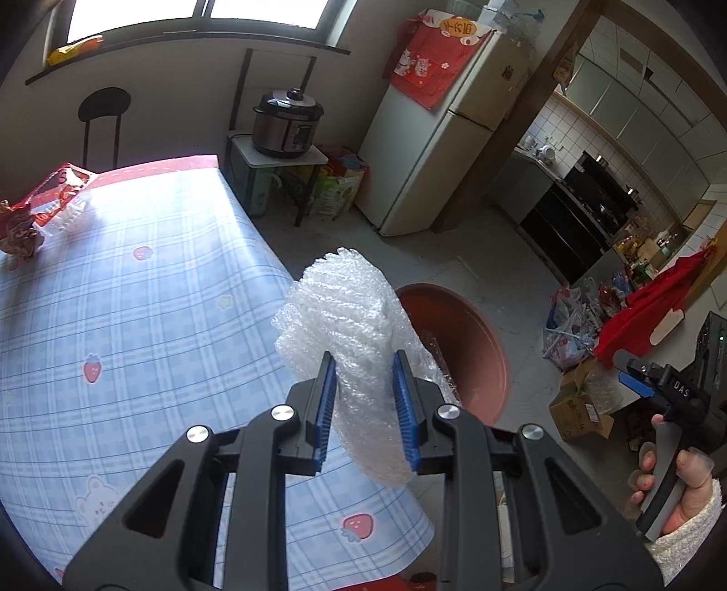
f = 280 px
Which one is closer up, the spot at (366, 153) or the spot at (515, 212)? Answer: spot at (366, 153)
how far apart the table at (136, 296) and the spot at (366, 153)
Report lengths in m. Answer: 1.55
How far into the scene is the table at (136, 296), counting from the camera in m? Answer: 0.23
